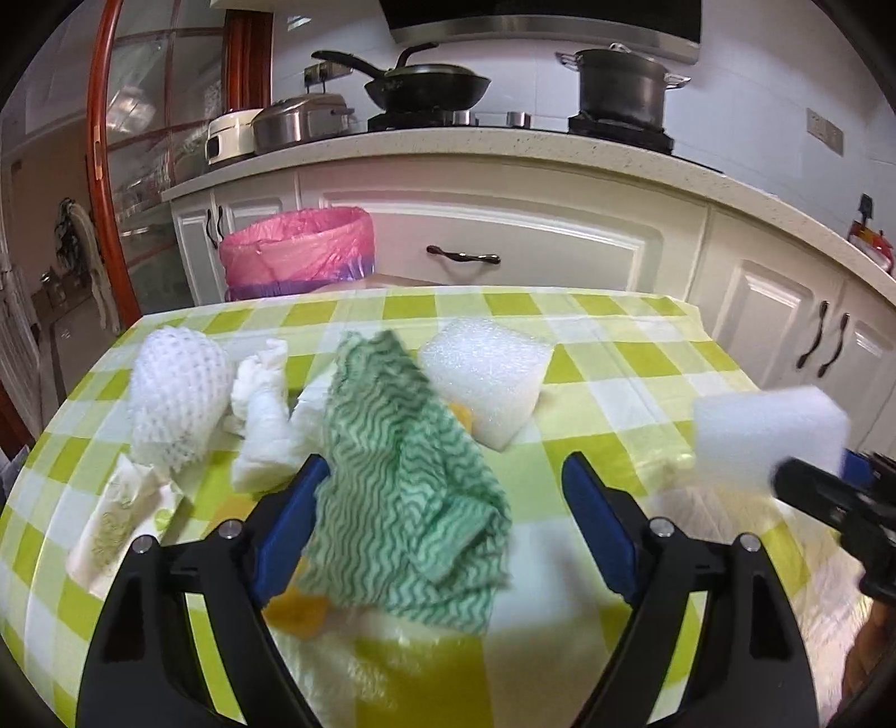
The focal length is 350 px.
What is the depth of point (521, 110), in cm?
79.5
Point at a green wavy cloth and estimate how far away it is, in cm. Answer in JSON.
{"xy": [414, 504], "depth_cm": 12.2}
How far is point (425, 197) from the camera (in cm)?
51.5
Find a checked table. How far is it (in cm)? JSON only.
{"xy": [616, 357], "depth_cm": 29.3}
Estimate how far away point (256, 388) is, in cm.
20.0
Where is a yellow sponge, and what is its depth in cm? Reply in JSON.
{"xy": [297, 614], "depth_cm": 11.7}
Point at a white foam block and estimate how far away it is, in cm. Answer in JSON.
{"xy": [481, 373], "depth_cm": 19.3}
